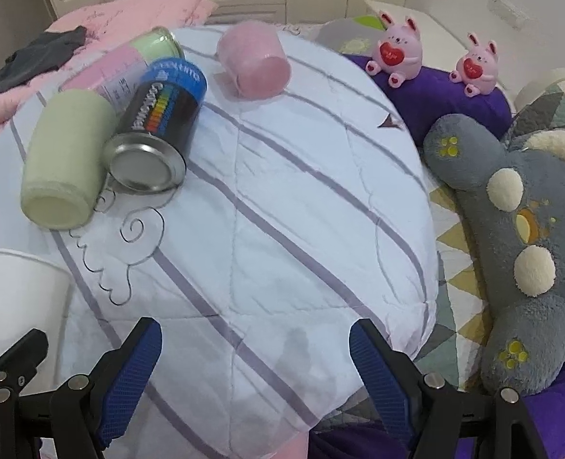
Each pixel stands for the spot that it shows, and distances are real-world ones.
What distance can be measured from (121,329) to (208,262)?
72 millimetres

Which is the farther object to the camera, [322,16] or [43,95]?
[322,16]

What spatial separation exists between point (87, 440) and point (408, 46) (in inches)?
26.90

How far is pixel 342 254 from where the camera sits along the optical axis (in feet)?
0.623

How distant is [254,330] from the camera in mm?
164

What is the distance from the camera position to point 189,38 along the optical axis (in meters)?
0.353

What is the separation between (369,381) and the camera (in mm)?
92

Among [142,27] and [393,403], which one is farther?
[142,27]

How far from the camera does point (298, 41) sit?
1.122 ft

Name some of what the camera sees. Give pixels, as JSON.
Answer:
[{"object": "grey plush toy", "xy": [547, 244]}]

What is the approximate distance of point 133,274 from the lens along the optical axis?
0.178m

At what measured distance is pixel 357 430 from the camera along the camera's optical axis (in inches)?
13.84

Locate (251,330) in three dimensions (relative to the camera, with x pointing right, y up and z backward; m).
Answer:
(-0.018, -0.058, -0.163)

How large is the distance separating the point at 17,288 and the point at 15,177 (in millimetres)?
207

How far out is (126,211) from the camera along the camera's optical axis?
20.4cm

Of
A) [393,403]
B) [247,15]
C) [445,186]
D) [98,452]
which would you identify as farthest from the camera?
[247,15]

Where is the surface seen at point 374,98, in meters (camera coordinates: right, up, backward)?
(0.099, 0.139, -0.282)

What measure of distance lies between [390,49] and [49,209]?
0.633 m
